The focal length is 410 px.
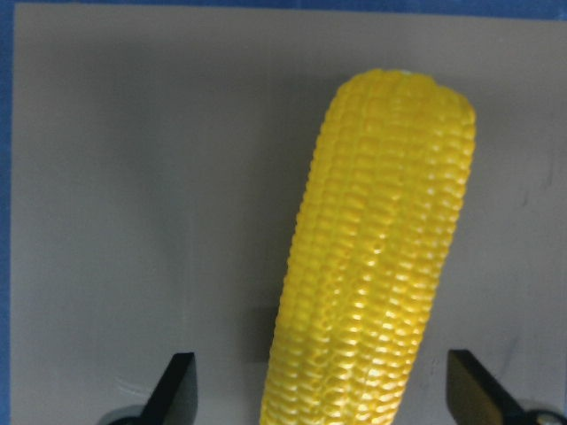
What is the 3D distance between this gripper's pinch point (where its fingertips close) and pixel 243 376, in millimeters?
31

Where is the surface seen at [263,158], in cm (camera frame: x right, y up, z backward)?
(-1.0, 2.1, -16.4)

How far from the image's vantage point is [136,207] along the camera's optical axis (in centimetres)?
16.4

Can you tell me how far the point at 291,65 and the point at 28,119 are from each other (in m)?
0.106

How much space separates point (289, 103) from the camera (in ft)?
0.539

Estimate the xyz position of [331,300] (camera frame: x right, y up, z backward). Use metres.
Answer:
(0.013, -0.027, -0.124)

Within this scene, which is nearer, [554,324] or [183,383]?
[183,383]

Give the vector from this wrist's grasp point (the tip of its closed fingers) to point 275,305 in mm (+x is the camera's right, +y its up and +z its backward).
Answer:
(-17, 21, -5)

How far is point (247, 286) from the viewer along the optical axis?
16.5cm

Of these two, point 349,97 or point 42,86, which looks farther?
point 42,86

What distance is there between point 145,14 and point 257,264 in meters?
0.109

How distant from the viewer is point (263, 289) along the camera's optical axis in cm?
16.5

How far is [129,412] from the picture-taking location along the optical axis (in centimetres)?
16.5

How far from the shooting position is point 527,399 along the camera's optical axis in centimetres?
16.9

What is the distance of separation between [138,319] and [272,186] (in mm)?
76

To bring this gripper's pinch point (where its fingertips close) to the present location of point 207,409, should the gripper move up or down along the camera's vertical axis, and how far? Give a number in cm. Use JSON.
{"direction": "down", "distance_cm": 2.2}

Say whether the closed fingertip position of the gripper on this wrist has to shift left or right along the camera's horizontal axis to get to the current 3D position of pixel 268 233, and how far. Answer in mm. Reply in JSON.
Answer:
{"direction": "left", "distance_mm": 19}

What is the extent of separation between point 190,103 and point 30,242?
8.5 cm

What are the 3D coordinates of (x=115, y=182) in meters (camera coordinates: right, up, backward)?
(-0.068, 0.012, -0.163)

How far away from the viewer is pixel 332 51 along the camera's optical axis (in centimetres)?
16.4

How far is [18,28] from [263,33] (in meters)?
0.097

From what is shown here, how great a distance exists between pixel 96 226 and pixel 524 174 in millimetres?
175

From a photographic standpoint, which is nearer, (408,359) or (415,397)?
(408,359)

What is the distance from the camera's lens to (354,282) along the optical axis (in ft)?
0.401

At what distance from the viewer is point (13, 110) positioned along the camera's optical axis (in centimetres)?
16.2
